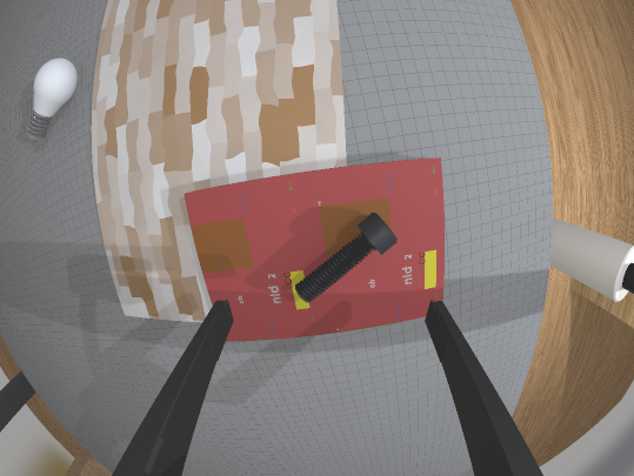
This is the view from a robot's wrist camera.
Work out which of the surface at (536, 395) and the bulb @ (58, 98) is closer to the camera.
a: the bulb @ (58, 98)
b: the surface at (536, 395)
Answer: a
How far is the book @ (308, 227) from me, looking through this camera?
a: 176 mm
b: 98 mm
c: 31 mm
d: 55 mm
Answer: a
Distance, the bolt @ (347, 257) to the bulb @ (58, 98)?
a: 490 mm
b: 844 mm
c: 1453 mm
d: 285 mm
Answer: d
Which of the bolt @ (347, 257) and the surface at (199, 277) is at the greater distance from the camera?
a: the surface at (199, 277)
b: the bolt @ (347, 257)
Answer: a
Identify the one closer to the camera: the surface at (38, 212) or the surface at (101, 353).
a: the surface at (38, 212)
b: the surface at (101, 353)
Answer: a
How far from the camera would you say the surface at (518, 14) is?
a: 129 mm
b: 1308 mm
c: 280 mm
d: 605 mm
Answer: d
